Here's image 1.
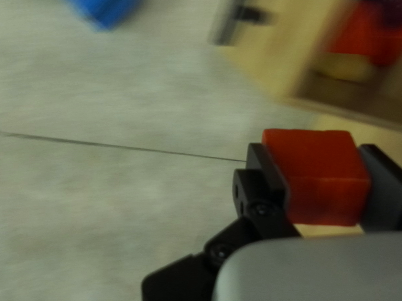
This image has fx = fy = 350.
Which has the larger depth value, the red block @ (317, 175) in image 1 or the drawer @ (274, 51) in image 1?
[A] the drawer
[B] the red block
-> A
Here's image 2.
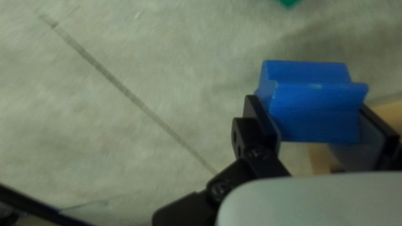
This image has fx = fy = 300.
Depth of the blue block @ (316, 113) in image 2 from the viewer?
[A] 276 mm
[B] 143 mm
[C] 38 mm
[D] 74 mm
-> B
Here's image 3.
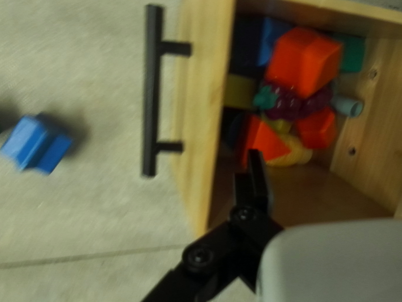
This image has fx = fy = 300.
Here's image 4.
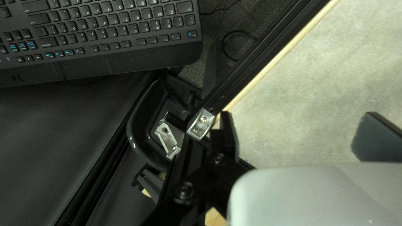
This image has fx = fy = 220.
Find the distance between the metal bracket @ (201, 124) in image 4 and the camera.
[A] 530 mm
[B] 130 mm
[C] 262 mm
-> C
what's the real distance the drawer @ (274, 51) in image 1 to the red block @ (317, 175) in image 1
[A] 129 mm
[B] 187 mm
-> A
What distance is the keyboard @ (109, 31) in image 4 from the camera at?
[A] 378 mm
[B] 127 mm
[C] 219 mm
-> A
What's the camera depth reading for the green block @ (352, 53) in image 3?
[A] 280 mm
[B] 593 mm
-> A
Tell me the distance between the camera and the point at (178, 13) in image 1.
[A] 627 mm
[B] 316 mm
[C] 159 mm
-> B
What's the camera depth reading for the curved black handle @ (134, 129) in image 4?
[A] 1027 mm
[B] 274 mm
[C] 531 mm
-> B
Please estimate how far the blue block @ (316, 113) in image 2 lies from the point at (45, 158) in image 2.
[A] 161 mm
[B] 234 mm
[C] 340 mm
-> C
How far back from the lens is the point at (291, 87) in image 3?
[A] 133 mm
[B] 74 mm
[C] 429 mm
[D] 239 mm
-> D
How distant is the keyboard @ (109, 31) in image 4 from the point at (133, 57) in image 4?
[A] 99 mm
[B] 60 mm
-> B
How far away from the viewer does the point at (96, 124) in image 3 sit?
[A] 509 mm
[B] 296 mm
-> B
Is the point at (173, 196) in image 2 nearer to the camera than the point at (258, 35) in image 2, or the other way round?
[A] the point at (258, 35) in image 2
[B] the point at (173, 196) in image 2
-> A
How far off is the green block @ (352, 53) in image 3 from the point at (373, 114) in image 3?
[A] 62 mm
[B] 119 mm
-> A
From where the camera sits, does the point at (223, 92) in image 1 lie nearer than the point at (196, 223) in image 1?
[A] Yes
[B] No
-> A
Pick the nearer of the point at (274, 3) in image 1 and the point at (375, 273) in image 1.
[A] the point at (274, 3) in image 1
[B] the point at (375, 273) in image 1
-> B
